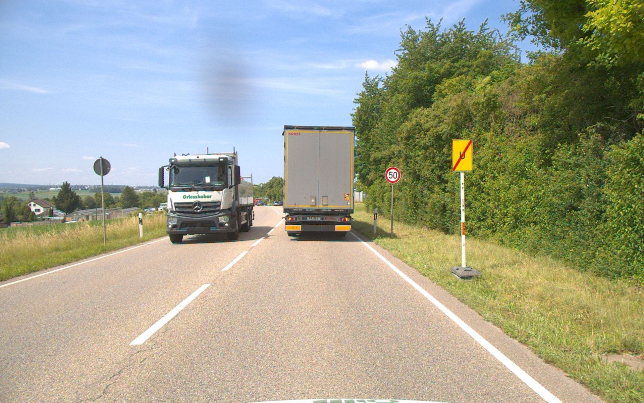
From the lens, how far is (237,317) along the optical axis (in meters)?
7.05

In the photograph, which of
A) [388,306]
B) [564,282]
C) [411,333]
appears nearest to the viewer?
[411,333]

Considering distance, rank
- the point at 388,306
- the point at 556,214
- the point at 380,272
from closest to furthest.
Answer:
1. the point at 388,306
2. the point at 380,272
3. the point at 556,214

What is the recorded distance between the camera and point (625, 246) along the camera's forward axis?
31.2ft

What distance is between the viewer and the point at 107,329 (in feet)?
21.2

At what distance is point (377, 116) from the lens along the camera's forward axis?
50123 millimetres

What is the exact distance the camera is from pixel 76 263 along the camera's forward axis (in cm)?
1455

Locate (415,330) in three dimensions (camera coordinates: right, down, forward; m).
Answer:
(1.04, 1.48, 6.35)

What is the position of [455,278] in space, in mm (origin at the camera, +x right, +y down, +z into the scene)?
(2445, 1457, 10277)

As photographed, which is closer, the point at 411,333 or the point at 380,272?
the point at 411,333

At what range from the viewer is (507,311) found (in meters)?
7.41

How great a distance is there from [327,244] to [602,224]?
923cm

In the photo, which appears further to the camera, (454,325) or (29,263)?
(29,263)

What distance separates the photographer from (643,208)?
29.8ft

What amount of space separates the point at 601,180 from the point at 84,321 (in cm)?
975

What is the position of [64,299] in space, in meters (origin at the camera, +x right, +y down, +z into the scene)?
(-4.28, 1.56, 8.83)

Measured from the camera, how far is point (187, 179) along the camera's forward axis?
867 inches

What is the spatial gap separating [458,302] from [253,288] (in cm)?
344

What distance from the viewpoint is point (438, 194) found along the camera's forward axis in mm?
21616

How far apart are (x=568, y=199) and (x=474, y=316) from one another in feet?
19.0

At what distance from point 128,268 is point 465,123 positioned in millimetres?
13243

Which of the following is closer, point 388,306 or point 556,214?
point 388,306

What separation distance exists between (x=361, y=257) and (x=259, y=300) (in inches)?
254
